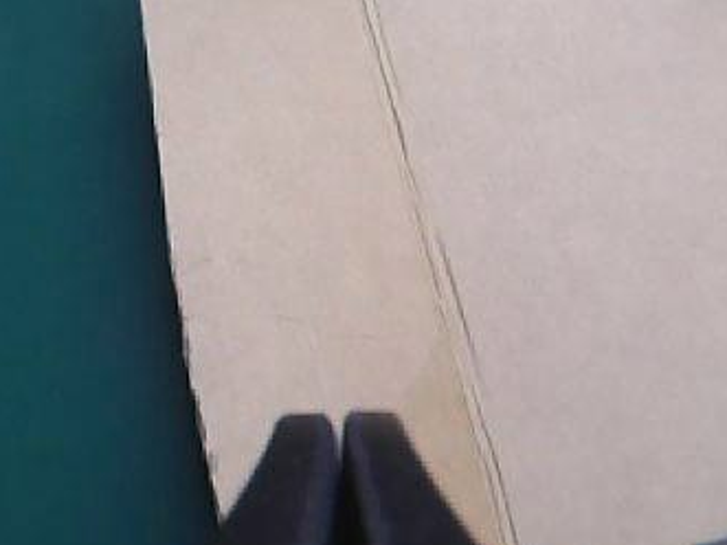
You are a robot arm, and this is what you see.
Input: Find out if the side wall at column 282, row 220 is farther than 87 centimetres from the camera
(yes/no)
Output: No.
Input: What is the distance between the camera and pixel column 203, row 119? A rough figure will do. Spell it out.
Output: Thirty-nine centimetres.
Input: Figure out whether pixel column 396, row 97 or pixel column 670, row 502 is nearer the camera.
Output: Pixel column 670, row 502.
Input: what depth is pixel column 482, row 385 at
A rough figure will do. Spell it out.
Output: Thirty-eight centimetres.
